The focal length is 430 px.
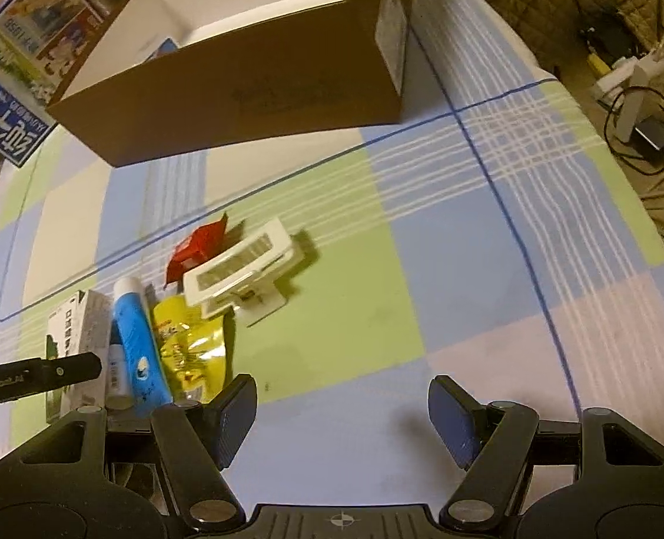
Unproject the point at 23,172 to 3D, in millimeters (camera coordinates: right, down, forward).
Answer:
(-518, -165, 596)

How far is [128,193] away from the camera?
43.4 cm

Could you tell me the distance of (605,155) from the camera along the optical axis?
25.4cm

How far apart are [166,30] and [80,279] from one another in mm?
358

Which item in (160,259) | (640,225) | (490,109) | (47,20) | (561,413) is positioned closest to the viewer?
(561,413)

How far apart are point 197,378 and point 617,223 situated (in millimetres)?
293

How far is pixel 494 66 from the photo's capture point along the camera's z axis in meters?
0.32

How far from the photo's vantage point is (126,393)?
0.978 feet

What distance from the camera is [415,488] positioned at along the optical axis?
21.7 cm

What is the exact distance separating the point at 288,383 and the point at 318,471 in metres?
0.06

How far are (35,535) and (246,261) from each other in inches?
10.68

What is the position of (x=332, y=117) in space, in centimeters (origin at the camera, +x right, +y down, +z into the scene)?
(0.0, -12.2, 34.0)

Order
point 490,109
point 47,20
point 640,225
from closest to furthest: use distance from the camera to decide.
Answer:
1. point 640,225
2. point 490,109
3. point 47,20

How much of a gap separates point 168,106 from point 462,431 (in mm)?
357

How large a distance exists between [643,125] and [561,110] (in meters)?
0.40

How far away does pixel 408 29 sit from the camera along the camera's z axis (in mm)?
371

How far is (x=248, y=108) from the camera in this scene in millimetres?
343

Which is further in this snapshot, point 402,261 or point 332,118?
point 332,118

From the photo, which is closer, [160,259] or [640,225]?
[640,225]

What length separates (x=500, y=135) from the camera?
0.29 m

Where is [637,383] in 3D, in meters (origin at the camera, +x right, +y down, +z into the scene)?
(0.166, 0.061, 0.191)

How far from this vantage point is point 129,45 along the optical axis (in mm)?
463

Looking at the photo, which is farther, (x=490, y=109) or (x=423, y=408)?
(x=490, y=109)
